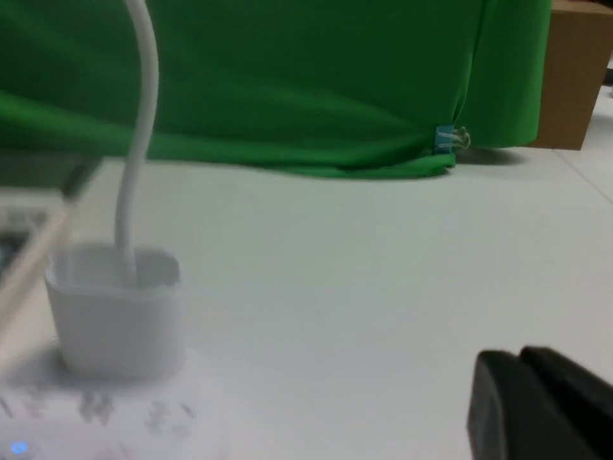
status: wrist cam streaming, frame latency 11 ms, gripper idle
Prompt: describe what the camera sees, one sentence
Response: A white tabletop with a blurry white cup-like object and cord on the left, a green cloth held by a clip at the back, a brown box behind it, and a dark gripper finger at the lower right.

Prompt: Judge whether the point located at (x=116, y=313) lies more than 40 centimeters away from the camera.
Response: no

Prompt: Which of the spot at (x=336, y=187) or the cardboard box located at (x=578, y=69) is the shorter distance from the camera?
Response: the spot at (x=336, y=187)

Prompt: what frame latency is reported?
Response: 11 ms

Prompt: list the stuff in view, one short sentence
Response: Green cloth, a metal clip, a brown box, a white cup-shaped object with a cord, a white base with a blue light, part of a tray-like item, and a black gripper finger.

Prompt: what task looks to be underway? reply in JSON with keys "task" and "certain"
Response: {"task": "unclear, the gripper is over a table near a white object with a cord and isn't visibly holding anything", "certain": false}

